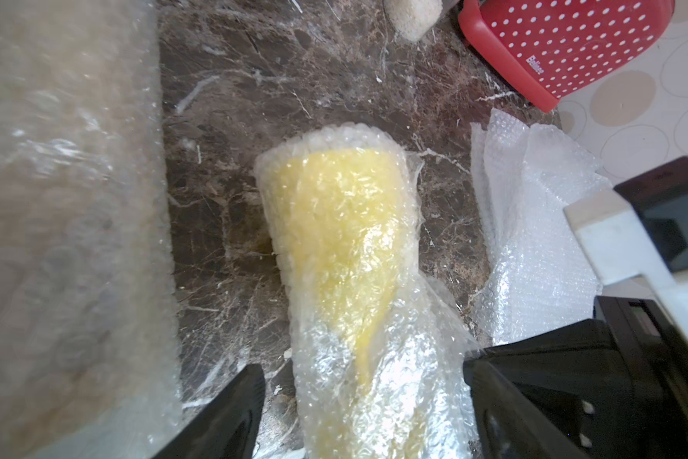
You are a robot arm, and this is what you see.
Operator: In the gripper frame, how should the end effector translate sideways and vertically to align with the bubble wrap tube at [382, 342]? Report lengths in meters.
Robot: right: 0.008 m and down: 0.022 m
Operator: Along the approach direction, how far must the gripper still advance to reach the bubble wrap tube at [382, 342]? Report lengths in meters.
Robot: 0.035 m
